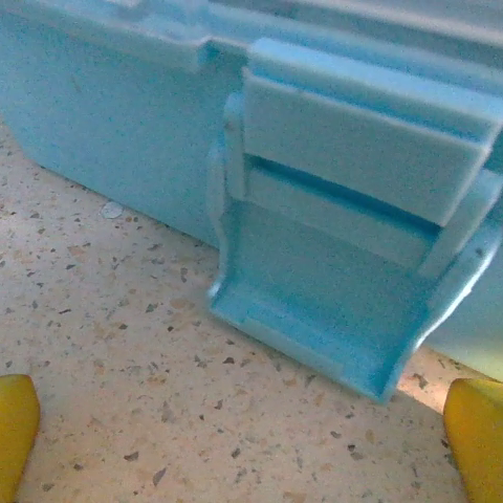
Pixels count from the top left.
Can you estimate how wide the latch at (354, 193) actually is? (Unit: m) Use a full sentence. The latch at (354, 193) is roughly 0.048 m across.
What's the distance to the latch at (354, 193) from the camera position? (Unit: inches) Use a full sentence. The depth of the latch at (354, 193) is 2.5 in.
